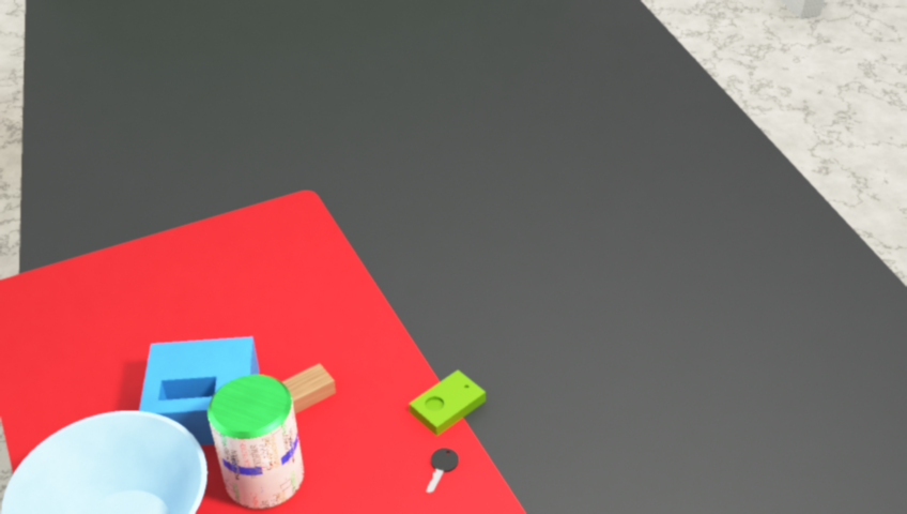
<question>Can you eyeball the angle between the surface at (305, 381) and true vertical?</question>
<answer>90°</answer>
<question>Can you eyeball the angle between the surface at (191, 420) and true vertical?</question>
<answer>0°</answer>
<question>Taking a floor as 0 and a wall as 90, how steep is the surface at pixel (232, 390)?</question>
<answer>0°</answer>
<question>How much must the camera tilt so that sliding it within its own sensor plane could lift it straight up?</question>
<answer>41°</answer>
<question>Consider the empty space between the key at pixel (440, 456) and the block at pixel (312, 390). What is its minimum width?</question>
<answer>13 centimetres</answer>
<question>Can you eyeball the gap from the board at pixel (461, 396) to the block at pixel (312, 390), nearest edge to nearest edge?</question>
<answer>8 centimetres</answer>
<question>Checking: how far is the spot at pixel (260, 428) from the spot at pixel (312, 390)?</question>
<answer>16 centimetres</answer>
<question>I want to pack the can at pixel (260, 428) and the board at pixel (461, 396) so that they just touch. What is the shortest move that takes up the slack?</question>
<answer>12 centimetres</answer>
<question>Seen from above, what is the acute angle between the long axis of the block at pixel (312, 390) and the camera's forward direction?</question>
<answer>55°</answer>
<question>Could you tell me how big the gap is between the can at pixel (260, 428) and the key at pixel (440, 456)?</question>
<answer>12 centimetres</answer>
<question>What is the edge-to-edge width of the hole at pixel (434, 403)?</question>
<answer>2 centimetres</answer>
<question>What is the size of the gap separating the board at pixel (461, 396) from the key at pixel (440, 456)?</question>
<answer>2 centimetres</answer>
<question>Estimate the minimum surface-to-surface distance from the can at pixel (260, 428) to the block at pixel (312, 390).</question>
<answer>4 centimetres</answer>
